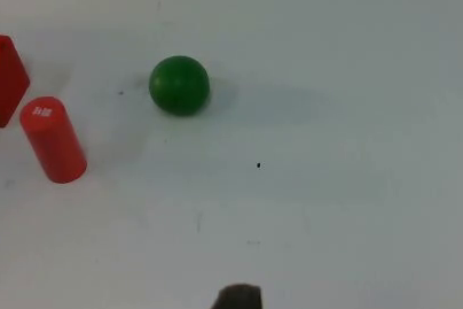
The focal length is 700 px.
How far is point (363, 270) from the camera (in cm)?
44.4
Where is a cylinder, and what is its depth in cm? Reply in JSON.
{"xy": [44, 117], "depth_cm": 45.4}
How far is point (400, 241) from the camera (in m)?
0.457
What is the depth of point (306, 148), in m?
0.510
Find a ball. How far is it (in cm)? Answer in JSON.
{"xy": [179, 78], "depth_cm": 50.9}
